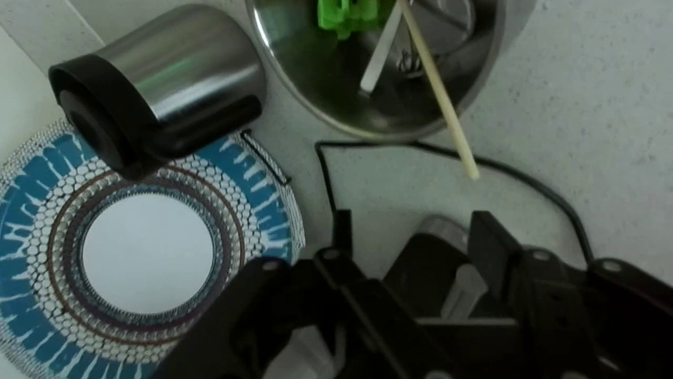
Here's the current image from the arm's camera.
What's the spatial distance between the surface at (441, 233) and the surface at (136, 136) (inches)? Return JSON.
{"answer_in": 12.1}
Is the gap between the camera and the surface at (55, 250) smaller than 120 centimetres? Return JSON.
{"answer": true}
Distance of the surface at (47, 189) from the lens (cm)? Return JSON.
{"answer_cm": 50.6}
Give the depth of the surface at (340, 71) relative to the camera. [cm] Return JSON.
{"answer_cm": 31.0}
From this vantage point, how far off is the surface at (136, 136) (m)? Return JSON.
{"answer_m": 0.348}
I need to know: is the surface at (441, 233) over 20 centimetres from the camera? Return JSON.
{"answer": true}
